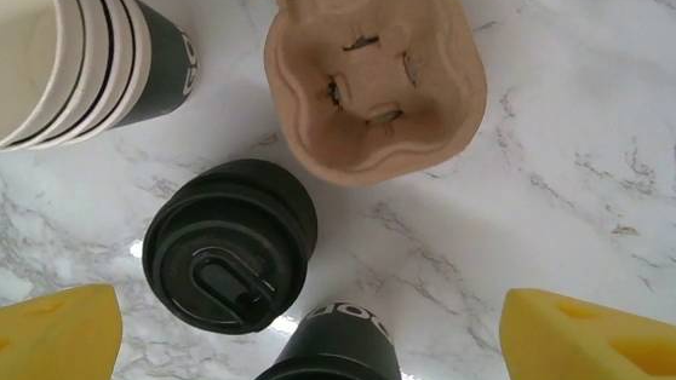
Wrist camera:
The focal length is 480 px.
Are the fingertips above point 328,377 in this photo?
yes
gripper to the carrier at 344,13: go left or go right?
right
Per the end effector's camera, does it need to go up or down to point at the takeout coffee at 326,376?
down
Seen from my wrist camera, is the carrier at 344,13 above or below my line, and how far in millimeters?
20 up
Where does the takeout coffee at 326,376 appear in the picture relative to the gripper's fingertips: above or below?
below
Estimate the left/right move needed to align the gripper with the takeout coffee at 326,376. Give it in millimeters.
7 to the right
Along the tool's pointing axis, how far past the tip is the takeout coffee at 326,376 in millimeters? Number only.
72
